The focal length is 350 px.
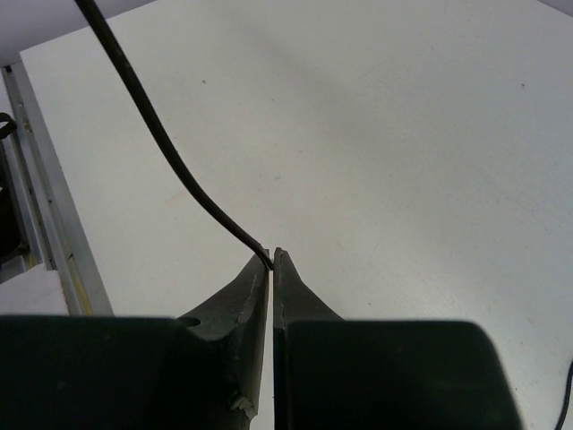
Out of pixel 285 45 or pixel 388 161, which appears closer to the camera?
pixel 388 161

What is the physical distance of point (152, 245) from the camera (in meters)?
0.352

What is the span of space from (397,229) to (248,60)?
0.325 metres

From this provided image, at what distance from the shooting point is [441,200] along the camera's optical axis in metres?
0.355

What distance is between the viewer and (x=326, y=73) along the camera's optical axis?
0.469m

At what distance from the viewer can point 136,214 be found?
1.225 feet

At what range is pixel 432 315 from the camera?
0.977ft

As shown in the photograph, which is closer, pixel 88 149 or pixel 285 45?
pixel 88 149

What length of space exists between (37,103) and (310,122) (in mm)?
392

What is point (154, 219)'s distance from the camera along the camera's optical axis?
36.8 cm

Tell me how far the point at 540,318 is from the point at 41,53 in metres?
0.733

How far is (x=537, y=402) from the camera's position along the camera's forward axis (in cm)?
25.9

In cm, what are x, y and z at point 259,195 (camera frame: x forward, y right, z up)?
(37.4, -2.9, 2.6)

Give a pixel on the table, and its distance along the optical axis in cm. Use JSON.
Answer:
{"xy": [403, 134], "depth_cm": 40.4}

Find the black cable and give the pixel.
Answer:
[170,152]

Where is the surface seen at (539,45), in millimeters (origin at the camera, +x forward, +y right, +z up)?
(467, 340, 236)

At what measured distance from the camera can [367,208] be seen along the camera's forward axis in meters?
0.357

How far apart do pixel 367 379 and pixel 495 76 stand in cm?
52.6

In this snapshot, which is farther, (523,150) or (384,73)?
(384,73)
